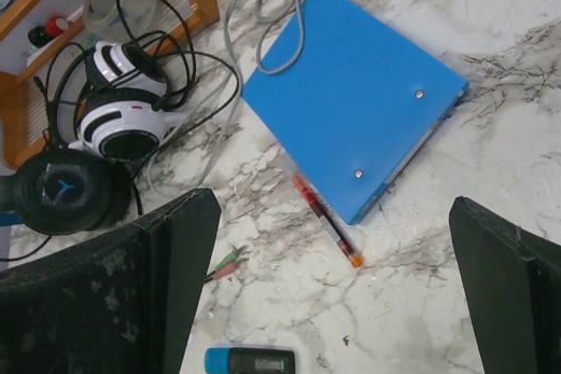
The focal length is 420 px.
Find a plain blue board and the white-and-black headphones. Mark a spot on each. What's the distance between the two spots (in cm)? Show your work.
Plain blue board: pixel (344, 111), depth: about 40.6 cm
White-and-black headphones: pixel (128, 120), depth: about 48.0 cm
Gap in the image plane: about 24.6 cm
Depth gap = 48.0 - 40.6 = 7.4 cm
Straight-line distance = sqrt(gap in the image plane^2 + depth gap^2) = sqrt(24.6^2 + 7.4^2) = 25.7 cm
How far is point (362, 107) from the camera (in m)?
0.396
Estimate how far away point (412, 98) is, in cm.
36.7
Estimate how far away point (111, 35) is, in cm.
59.4
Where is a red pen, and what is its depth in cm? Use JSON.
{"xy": [341, 240], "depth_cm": 39.2}
